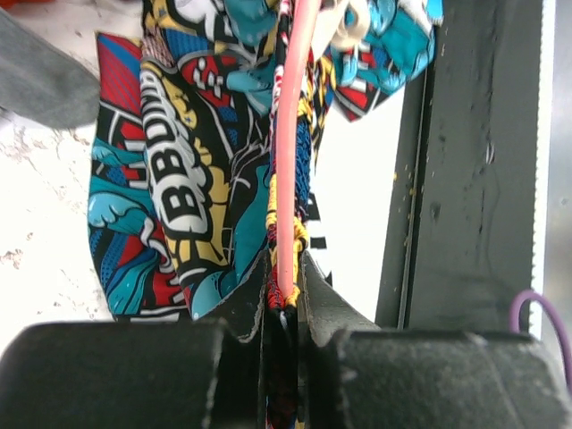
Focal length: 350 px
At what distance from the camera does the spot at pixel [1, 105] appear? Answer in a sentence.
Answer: The z-distance from the camera to the spot at pixel [1, 105] is 27.9 cm.
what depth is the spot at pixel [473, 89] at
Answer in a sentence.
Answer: The distance between the lens and the spot at pixel [473, 89] is 35.5 cm.
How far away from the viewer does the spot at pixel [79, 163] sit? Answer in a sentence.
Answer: In this image, the depth of the spot at pixel [79, 163] is roughly 30.6 cm.
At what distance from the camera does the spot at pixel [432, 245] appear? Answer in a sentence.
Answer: Judging by eye, the spot at pixel [432, 245] is 32.8 cm from the camera.
